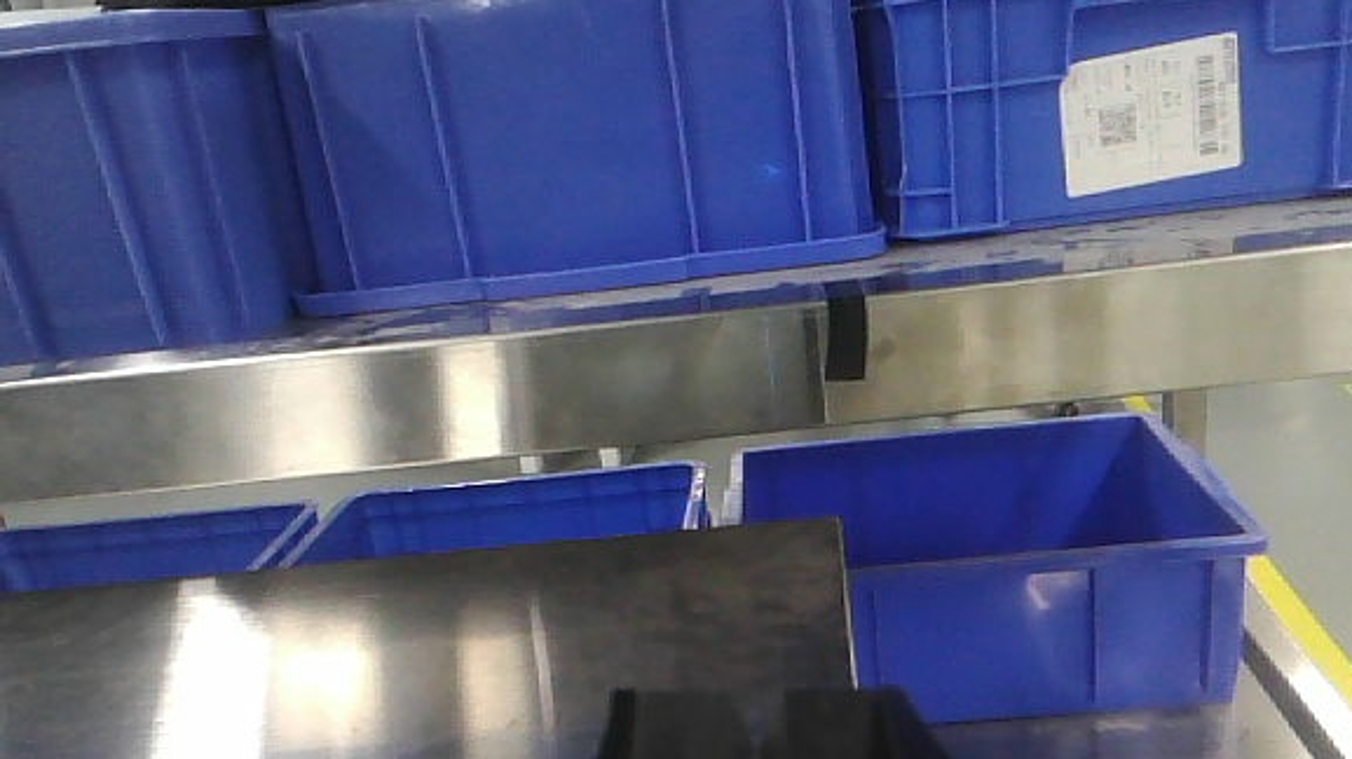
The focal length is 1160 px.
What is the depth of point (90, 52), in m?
0.527
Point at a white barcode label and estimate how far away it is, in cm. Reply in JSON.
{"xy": [1154, 111], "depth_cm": 65.6}
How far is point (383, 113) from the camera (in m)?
0.642
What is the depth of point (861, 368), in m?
0.534
